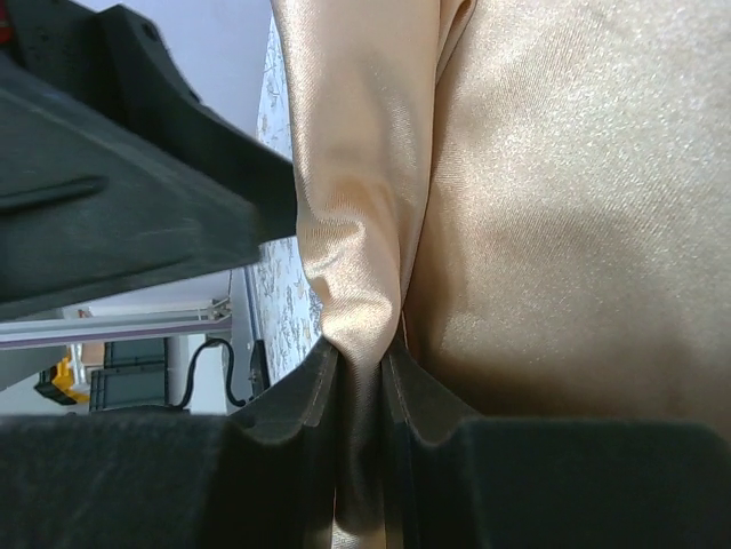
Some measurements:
Looking through the camera, the point at <232, 257> is about 3.7 inches away.
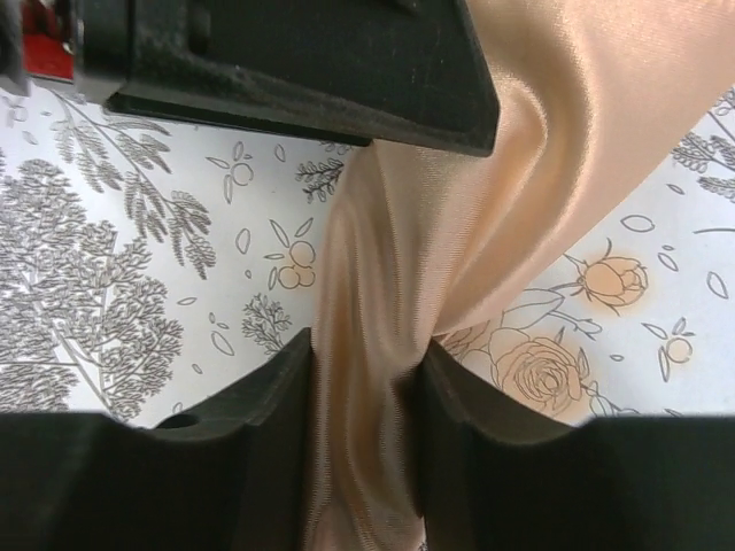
Looking through the camera, the point at <303, 459> is about 4.6 inches away.
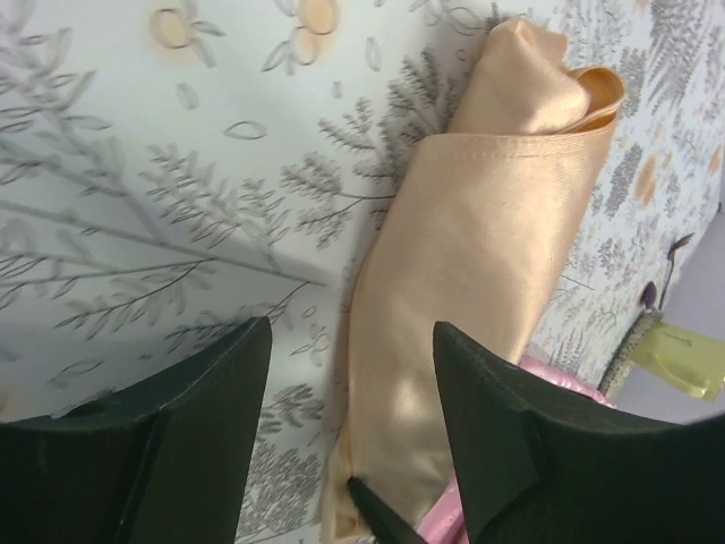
Looking through the camera, the point at <565, 56> is about 8.7 inches away.
